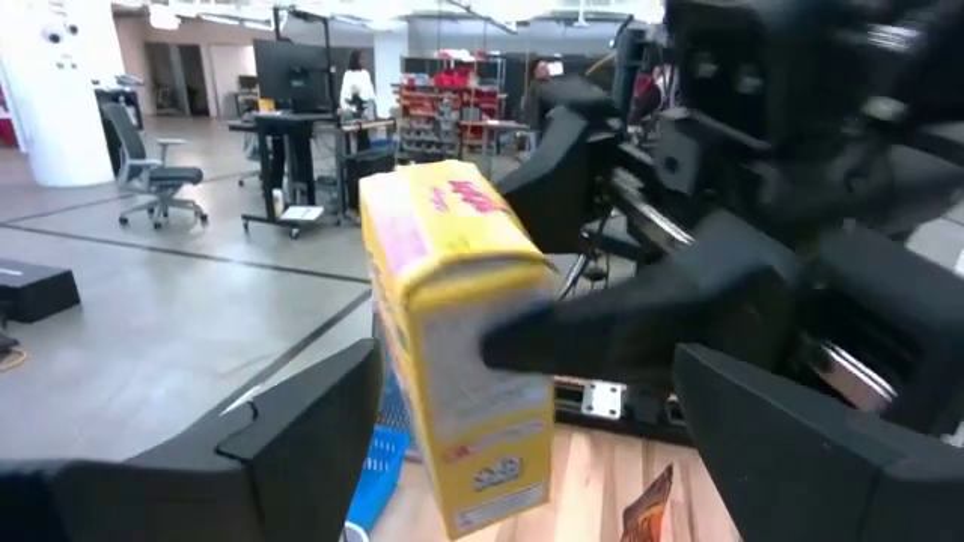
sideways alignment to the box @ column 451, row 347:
1.9 cm left
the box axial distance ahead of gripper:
1.5 cm
